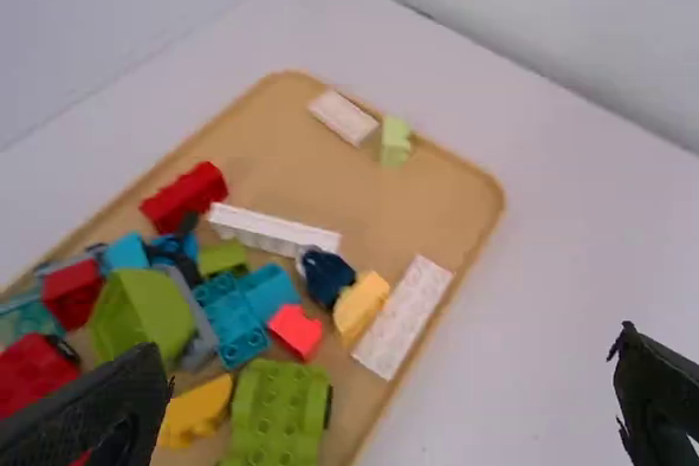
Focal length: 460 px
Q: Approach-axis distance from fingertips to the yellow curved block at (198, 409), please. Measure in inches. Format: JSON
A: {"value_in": 4.6}
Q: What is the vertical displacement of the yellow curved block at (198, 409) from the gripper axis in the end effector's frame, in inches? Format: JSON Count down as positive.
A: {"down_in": 6.3}
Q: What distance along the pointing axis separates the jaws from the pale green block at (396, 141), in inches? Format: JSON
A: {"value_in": 12.6}
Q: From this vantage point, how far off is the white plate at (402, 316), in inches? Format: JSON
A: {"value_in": 13.4}
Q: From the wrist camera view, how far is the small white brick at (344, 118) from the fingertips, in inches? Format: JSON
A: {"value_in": 14.3}
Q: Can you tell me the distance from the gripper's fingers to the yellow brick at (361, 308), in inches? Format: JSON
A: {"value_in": 9.0}
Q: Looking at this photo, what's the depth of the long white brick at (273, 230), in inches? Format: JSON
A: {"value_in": 13.1}
